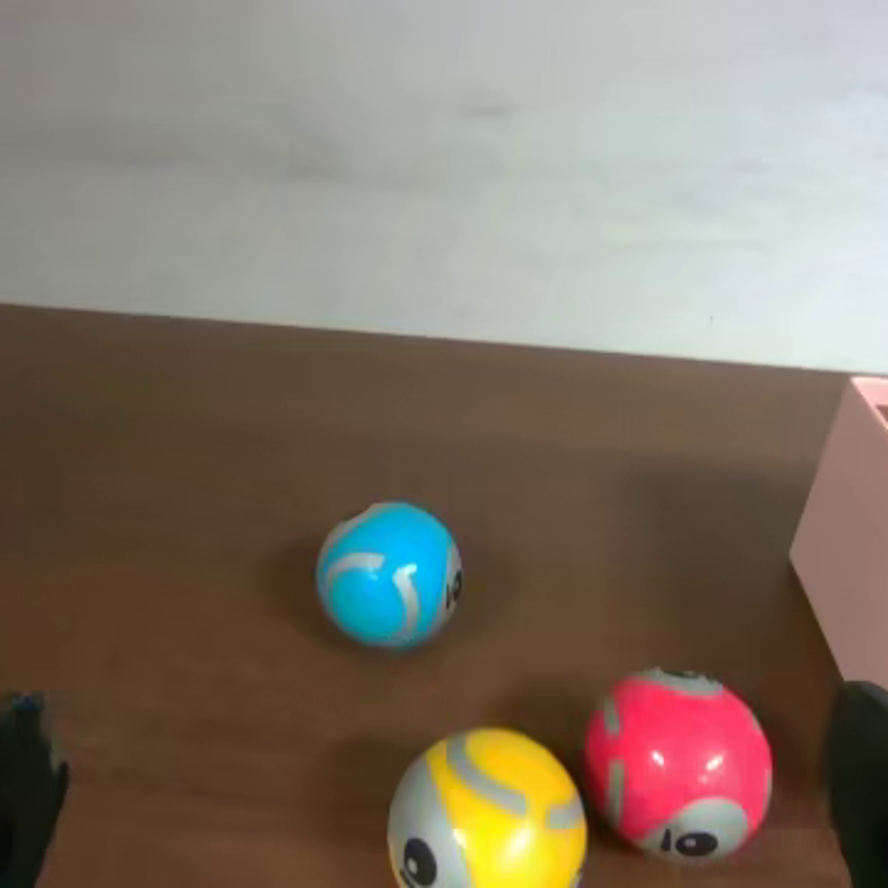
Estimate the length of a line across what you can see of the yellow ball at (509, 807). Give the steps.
True size ~ 5.6 cm
Endpoints: (390, 807), (580, 807)
Size in pixels = 580 - 390 = 190 px
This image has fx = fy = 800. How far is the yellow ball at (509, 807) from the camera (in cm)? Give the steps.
Distance from the camera = focal length * true size / size in pixels = 800 * 5.6 / 190 = 23.6 cm
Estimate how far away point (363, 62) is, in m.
0.552
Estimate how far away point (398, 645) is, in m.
0.327
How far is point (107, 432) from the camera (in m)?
0.492
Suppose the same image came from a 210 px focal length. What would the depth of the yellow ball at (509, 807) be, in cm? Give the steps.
Distance from the camera = focal length * true size / size in pixels = 210 * 5.6 / 190 = 6.2 cm
